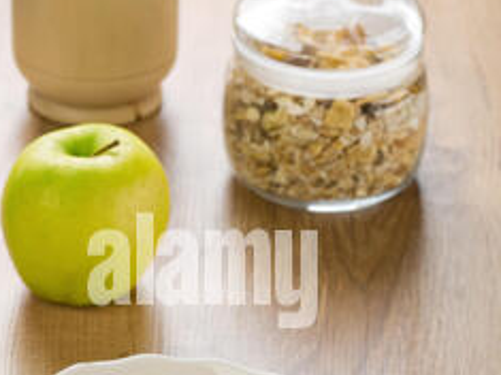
how far away is the green apple from the camera in this shot Answer: From where the picture was taken, the green apple is about 40.8 inches away.
What's the depth of the point at (x=299, y=165) in this frame? Answer: The estimated depth of the point at (x=299, y=165) from the camera is 43.4 inches.
How much distance separates the camera from the glass jar lid? Answer: The distance between the lens and the glass jar lid is 43.4 inches.
Give me the direct distance from the glass jar near (x=327, y=79) to the glass jar lid near (x=331, y=20). Answer: From the glass jar near (x=327, y=79) to the glass jar lid near (x=331, y=20) it is 1.4 inches.
How far does the camera sit from the glass jar? Answer: The glass jar appears at a camera distance of 42.7 inches.
What distance is the point at (x=485, y=314) from the camera at? Answer: The photo places the point at (x=485, y=314) at a depth of 41.6 inches.
